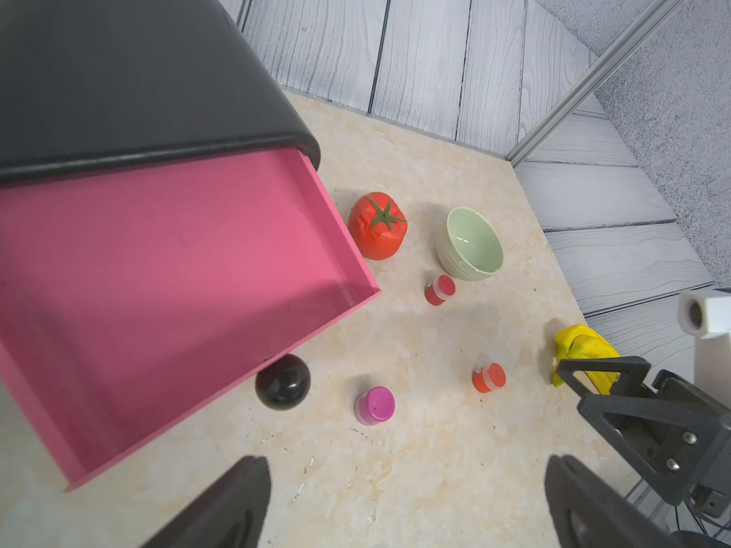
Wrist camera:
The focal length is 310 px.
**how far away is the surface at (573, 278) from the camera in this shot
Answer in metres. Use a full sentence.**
From the viewpoint of this photo, the surface at (573, 278) is 0.677m away.

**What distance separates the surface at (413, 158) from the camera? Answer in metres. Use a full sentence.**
The estimated depth of the surface at (413, 158) from the camera is 0.592m.

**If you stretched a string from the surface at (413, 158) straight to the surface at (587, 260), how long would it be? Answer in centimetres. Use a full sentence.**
The surface at (587, 260) lies at a distance from the surface at (413, 158) of about 45.3cm.

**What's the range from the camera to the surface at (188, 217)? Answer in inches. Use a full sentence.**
Along the camera's viewing axis, the surface at (188, 217) is 7.7in out.

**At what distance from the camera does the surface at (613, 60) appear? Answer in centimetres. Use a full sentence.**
The distance between the lens and the surface at (613, 60) is 57.6cm.

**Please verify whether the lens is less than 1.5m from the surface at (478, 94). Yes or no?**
Yes

